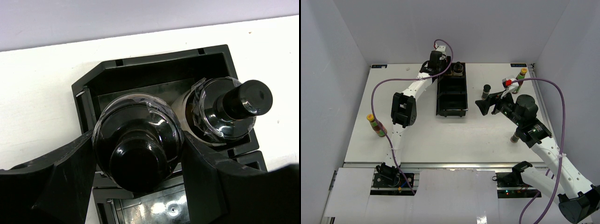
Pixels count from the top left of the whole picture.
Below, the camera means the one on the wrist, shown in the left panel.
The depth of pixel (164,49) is 27.9 cm.
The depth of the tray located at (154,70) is 20.5 cm.
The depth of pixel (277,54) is 31.4 cm.
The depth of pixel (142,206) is 23.2 cm.
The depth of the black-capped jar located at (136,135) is 9.6 cm.
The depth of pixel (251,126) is 15.4 cm.
